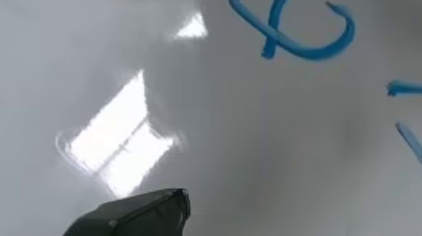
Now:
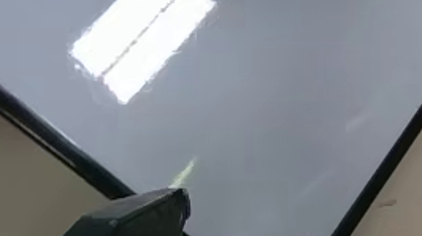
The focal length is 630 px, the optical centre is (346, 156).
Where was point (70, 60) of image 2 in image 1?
out of view
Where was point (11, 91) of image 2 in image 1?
out of view
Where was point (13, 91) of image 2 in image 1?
out of view
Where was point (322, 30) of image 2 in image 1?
out of view
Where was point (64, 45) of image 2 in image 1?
out of view
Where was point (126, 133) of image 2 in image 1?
out of view
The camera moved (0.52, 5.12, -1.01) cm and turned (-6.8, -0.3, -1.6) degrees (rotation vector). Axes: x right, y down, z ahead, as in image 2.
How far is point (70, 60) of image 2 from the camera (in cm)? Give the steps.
Same point in image 1: out of view, so can't triangulate
Estimated depth ≈ 15.4 cm
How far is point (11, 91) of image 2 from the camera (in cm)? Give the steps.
Same point in image 1: out of view, so can't triangulate
Estimated depth ≈ 14.7 cm
